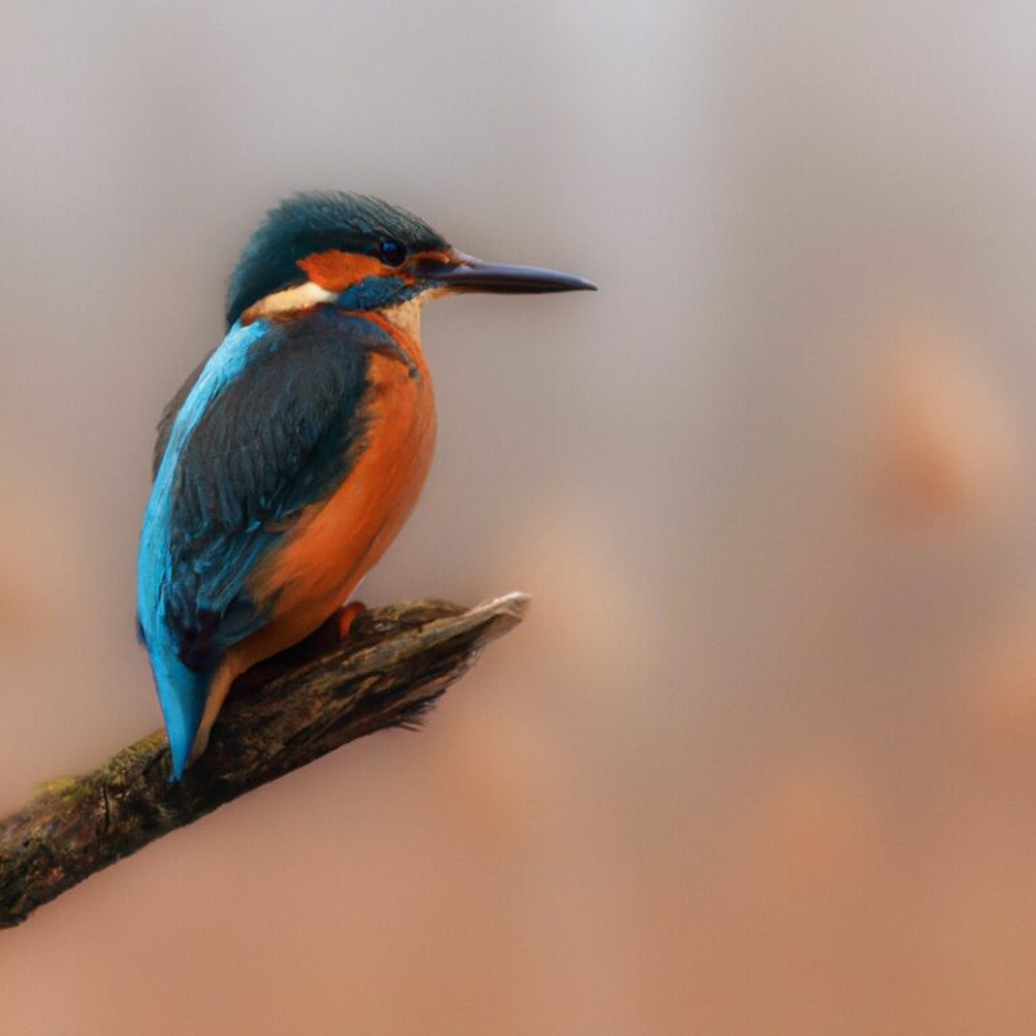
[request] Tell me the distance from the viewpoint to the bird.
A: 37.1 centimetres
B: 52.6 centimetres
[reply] A
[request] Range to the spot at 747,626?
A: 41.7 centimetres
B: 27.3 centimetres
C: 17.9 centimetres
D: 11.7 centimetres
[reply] A
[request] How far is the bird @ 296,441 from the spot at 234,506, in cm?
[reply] 1.9 centimetres
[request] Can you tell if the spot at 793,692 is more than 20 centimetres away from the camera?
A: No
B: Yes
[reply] B
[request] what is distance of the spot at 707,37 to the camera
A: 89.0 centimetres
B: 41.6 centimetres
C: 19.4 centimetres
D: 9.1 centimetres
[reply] B
